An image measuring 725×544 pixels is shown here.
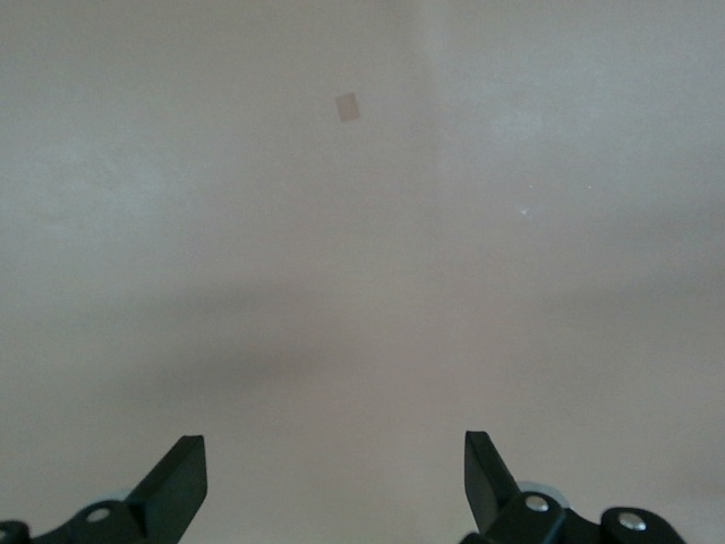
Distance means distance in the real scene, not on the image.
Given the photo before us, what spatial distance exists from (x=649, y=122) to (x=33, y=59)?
73.0cm

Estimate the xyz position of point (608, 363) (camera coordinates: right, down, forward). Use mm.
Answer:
(316, 112, 568)

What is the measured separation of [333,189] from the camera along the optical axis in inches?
21.04

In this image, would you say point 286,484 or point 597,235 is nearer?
point 597,235

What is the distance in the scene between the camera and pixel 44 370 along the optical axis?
583 mm

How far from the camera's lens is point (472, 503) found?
14.0 cm

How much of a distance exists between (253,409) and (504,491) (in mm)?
524

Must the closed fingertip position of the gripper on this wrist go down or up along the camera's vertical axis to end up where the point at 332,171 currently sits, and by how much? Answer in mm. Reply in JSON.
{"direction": "up", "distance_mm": 189}

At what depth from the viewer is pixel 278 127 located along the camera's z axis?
0.52 metres

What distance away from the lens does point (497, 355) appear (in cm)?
56.9

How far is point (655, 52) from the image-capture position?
1.643 feet

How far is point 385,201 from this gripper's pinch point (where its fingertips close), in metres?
0.40

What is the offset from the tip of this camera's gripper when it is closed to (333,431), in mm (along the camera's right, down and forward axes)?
(-33, 146, 428)

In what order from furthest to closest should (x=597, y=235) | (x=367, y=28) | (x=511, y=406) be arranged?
(x=511, y=406)
(x=597, y=235)
(x=367, y=28)

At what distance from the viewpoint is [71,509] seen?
0.62 meters

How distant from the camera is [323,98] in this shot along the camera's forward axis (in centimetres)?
51.6

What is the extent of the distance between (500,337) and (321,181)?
29.9cm

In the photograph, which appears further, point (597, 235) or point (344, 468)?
point (344, 468)

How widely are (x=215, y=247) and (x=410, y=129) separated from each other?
0.917 feet

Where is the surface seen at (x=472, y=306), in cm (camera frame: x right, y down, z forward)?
(13.6, 3.8, 55.8)

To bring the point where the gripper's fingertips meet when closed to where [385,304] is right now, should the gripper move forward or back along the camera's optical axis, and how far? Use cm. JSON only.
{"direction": "forward", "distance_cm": 39.5}

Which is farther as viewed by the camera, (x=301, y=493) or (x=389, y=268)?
(x=301, y=493)

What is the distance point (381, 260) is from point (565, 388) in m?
0.30

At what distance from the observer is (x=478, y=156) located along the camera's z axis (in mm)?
525

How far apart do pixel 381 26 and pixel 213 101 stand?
8.44 inches

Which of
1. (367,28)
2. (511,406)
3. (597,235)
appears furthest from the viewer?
(511,406)

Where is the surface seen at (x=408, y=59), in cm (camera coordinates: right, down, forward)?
(4.9, -25.2, 50.7)
